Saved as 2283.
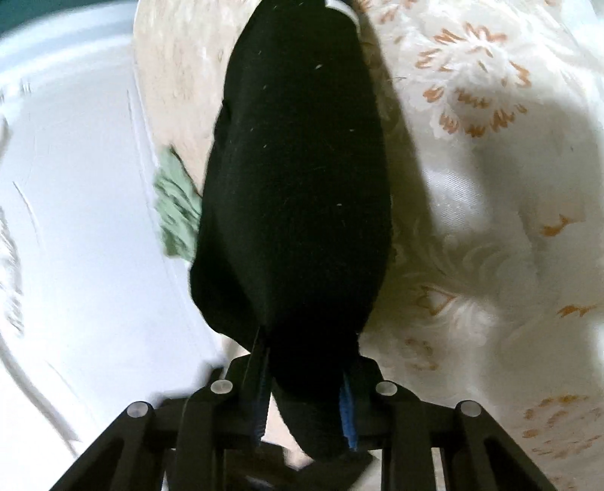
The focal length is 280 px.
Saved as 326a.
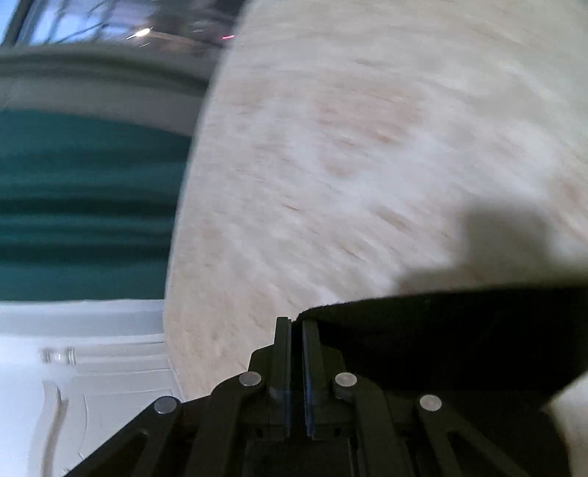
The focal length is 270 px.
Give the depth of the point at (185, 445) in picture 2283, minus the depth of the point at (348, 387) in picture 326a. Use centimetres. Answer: -2.0
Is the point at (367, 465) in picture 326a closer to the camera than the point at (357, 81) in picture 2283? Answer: Yes.
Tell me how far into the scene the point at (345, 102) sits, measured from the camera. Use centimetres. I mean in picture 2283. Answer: 7.6
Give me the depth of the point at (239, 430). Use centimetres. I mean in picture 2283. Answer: 5.5
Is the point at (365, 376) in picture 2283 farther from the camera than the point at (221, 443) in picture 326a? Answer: Yes.
